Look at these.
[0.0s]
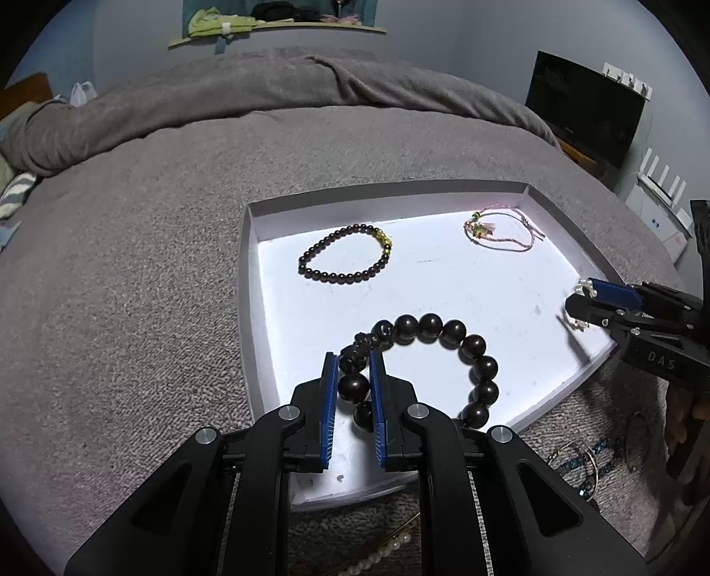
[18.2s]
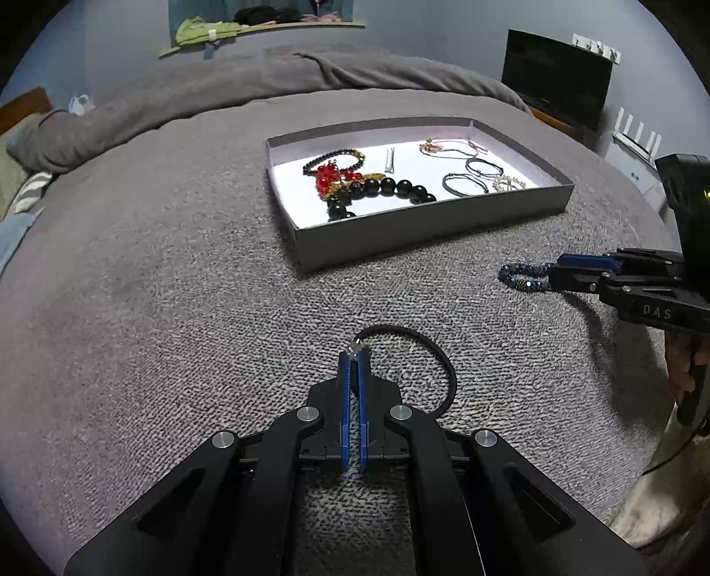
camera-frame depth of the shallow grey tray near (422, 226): 17 centimeters
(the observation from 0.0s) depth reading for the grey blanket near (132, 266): 18 centimeters
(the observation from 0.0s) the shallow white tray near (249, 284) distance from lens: 15 centimeters
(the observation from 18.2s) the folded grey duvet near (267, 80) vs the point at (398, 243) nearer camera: the point at (398, 243)
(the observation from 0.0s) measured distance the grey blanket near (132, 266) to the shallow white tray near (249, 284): 14 centimeters
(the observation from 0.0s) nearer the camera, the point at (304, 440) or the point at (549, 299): the point at (304, 440)
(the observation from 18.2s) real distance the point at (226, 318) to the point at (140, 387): 7 centimeters
